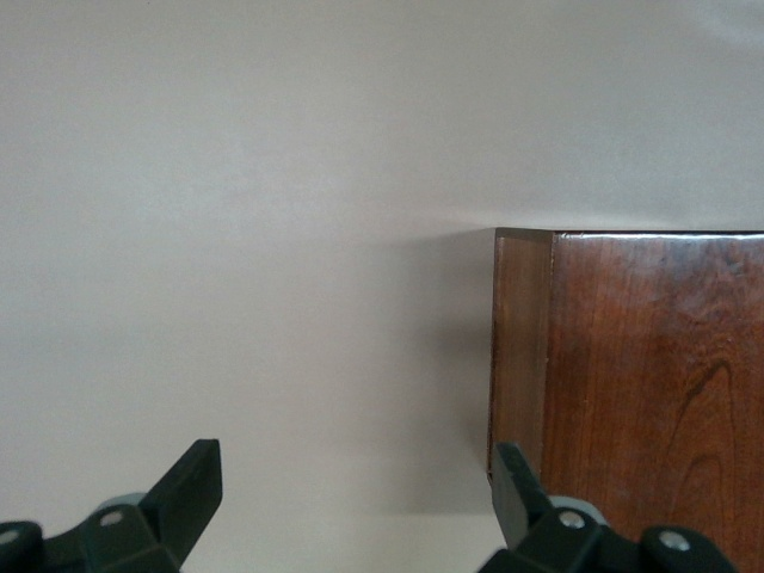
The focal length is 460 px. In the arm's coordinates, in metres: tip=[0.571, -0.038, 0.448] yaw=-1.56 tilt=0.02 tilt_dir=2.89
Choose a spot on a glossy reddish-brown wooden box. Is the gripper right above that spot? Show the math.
Glossy reddish-brown wooden box: at (627, 364)
Where the gripper would land: (380, 300)
Gap right in the picture: about 0.223 m
Gap up in the picture: about -0.034 m
Picture right, in the arm's axes = (cos(yaw), sin(yaw)) = (cos(-1.56), sin(-1.56)) = (0.011, -1.000)
Picture up, in the arm's axes = (-sin(yaw), cos(yaw)) = (1.000, 0.011)
Move = gap right * picture right + gap up * picture up = 0.223 * (0.011, -1.000) + (-0.034) * (1.000, 0.011) = (-0.032, -0.223) m
Goal = tip + move = (0.571, -0.038) + (-0.032, -0.223) = (0.539, -0.261) m
Distance to move = sqrt((-0.032)^2 + (-0.223)^2) = 0.225 m
Lined up (within 0.02 m)? 0.225 >= 0.02, so no
